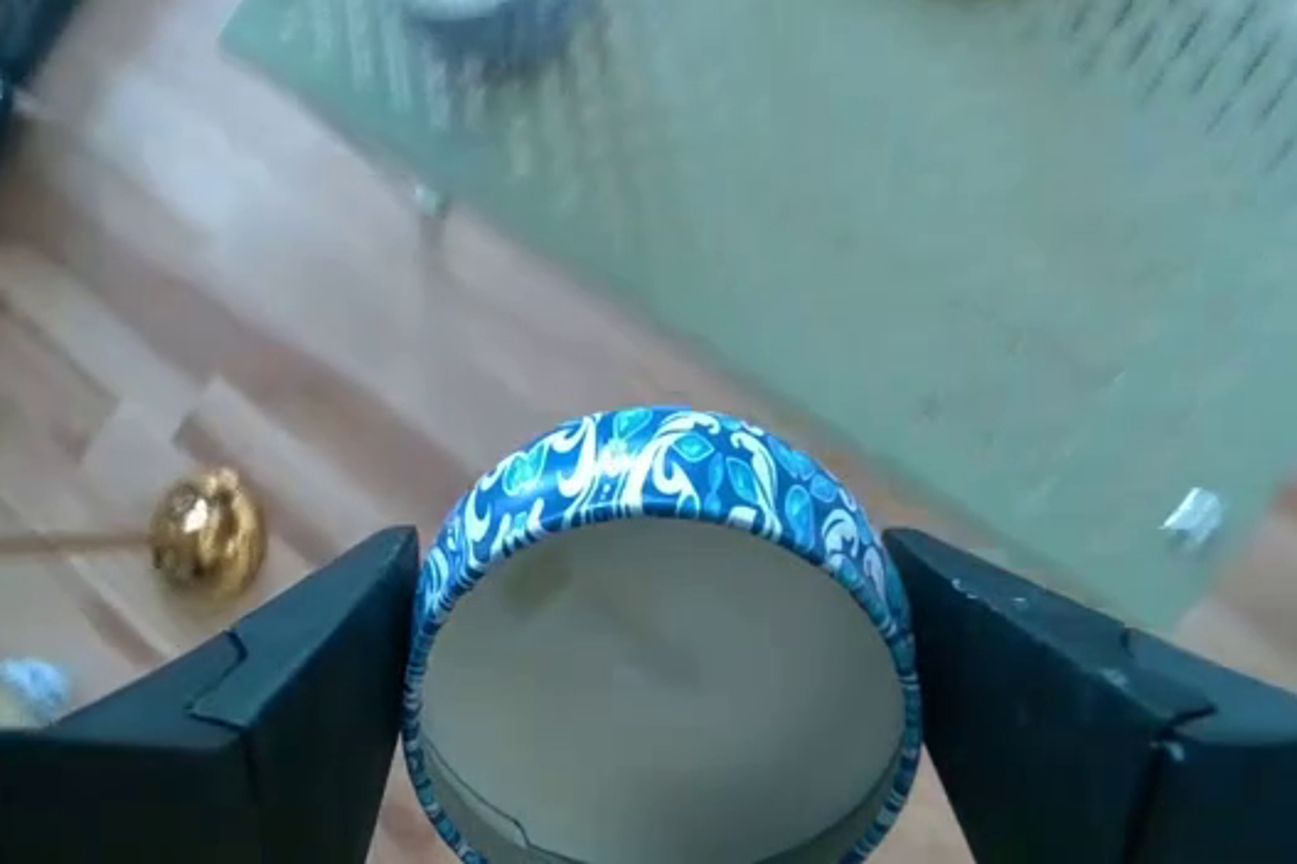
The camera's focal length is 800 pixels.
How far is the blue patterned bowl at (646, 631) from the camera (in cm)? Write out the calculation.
Physical span ~ 5.6 cm
Edges: (412, 635), (911, 635)
Apparent span = 911 - 412 = 499 px
Distance = focal length * physical span / apparent span = 800 * 5.6 / 499 = 9.0 cm
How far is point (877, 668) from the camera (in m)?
0.095
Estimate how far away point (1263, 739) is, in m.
0.055
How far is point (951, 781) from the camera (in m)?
0.089
